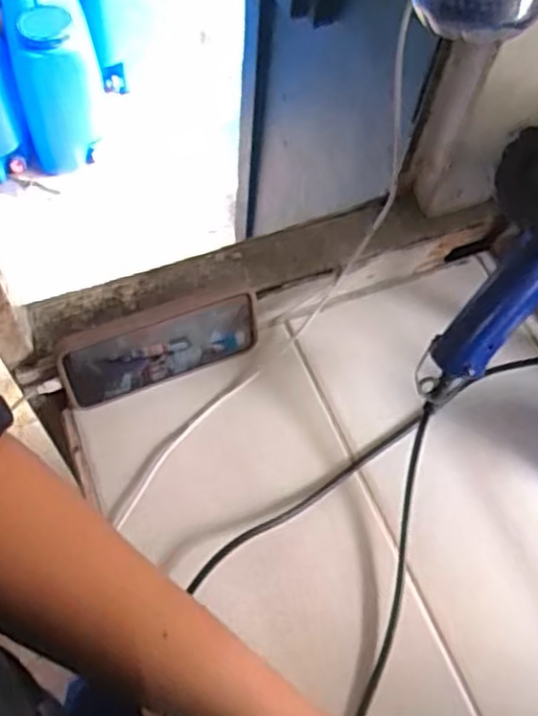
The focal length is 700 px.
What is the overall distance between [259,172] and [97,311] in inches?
20.93

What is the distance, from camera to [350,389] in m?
0.61

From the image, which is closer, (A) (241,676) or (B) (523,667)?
(A) (241,676)

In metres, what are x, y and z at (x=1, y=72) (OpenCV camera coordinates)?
(-0.590, -0.628, 1.445)

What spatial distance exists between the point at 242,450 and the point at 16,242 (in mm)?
1483

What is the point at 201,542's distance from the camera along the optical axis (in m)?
0.55

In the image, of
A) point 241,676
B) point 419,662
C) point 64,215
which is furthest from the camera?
point 64,215

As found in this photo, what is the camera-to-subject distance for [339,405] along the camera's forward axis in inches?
23.76

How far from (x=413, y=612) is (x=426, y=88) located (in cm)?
38.9

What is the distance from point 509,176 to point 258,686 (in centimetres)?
33.1

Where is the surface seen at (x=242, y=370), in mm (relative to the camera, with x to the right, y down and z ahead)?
(-24, 9, 614)

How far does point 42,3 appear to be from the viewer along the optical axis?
56.26 inches

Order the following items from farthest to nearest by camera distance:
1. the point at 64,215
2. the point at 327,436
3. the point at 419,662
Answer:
1. the point at 64,215
2. the point at 327,436
3. the point at 419,662

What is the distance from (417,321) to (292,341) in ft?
0.40

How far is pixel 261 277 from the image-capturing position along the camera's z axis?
23.33 inches

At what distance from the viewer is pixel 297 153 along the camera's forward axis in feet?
2.92

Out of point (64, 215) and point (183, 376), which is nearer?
point (183, 376)

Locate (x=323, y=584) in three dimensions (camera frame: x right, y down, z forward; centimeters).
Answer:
(3.9, 16.3, 54.1)

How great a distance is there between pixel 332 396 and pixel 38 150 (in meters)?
1.38

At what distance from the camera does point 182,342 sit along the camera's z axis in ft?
1.87

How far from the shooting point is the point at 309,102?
2.572ft

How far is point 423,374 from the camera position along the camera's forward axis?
1.761 feet

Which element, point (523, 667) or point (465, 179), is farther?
point (465, 179)
